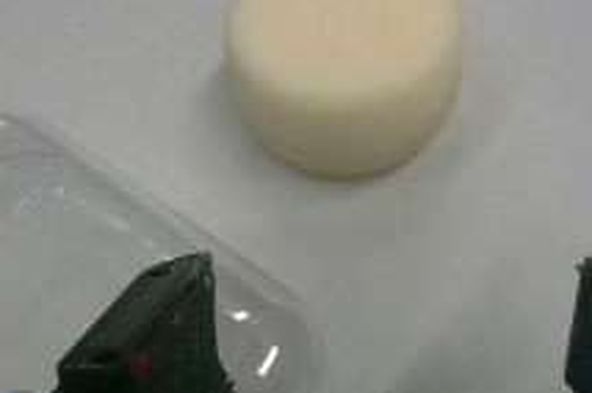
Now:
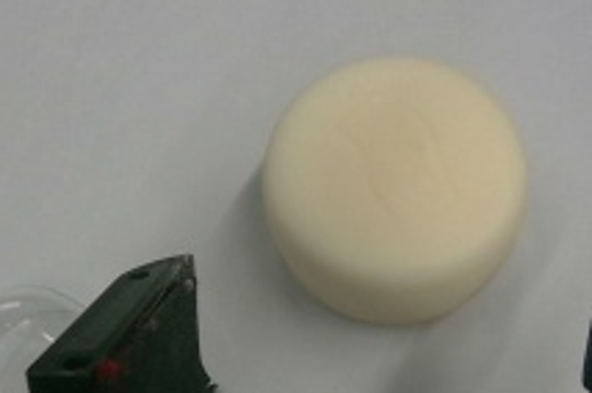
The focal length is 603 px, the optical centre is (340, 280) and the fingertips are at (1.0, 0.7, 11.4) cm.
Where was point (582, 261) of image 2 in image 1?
[521, 139]
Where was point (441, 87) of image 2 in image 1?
out of view
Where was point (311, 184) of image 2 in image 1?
[269, 32]
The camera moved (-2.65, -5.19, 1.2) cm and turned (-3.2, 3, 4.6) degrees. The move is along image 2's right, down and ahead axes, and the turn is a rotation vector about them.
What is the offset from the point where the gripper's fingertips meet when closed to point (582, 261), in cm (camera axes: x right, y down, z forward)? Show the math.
In image 1: (521, 139)
Lens distortion: small
Corrected for the turn = (521, 139) rotated by (3.2, -3, -4.6) degrees = (476, 92)
Parallax in y = 92 − 261 = -169 px
Pixels from centre = 92 − 280 = -188 px
Depth = (focal length × move down − pixels from centre × move ahead) ÷ parallax = (603 × (-5.19) − (-188) × 1.2) ÷ (-169) = (-3129.57 − (-225.6)) ÷ (-169) = -2903.97 ÷ (-169) = 17.2 cm
Right of the camera = (x − centre x) × depth ÷ focal length = (582 − 340) × 17.2 ÷ 603 = 6.9 cm
Down from the camera = (y − centre y) × depth ÷ focal length = (261 − 280) × 17.2 ÷ 603 = -0.5 cm
From the fingertips = (right, down, depth) − fingertips = (6.9, -0.5, 17.2) − (1.0, 0.7, 11.4) = (5.9, -1.2, 5.8) cm
Would the fingertips close on that exact spot? no
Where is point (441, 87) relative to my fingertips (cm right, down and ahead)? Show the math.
In image 1: out of view, so can't triangulate
Estimated depth ≈ 14.7 cm
Right of the camera = (x − centre x) × depth ÷ focal length = (441 − 340) × 14.7 ÷ 603 = 2.5 cm
Down from the camera = (y − centre y) × depth ÷ focal length = (87 − 280) × 14.7 ÷ 603 = -4.7 cm
From the fingertips = (right, down, depth) − fingertips = (2.5, -4.7, 14.7) − (1.0, 0.7, 11.4) = (1.5, -5.4, 3.3) cm
Would the fingertips close on that exact spot? no
